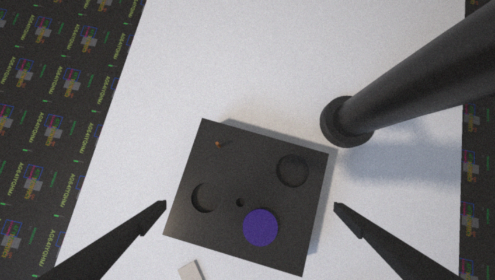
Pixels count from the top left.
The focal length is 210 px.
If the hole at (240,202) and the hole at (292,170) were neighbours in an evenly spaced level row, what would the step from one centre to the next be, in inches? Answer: 3.3
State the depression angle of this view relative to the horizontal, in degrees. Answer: 79
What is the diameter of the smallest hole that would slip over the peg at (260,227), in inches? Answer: 1.8
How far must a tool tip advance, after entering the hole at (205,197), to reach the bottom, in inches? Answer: 0.4
